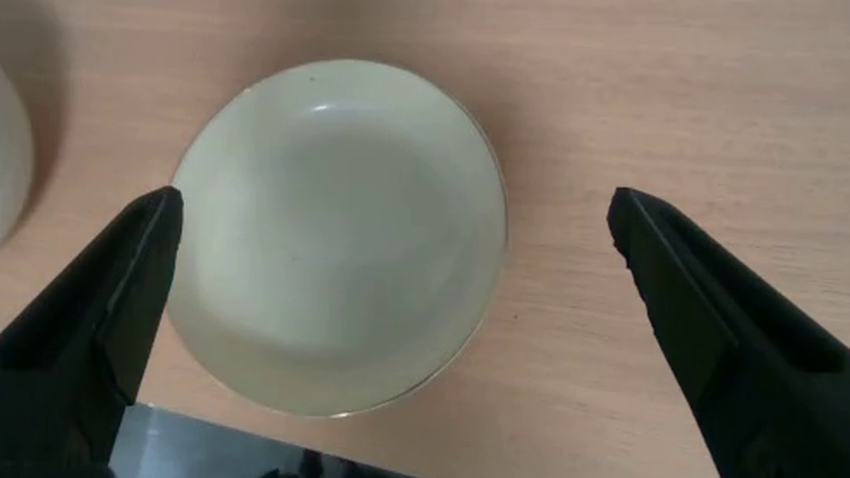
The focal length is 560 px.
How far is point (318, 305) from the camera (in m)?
0.247
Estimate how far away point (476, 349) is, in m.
0.236
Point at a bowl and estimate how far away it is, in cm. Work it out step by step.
Position in the image: (339, 179)
Edges: (331, 414), (346, 60)
Apparent span = sqrt((346 - 331)^2 + (414 - 60)^2) = 354 px
Physical span: about 14.9 cm
Depth = focal length * physical span / apparent span = 560 * 14.9 / 354 = 23.6 cm
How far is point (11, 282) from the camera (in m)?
0.309
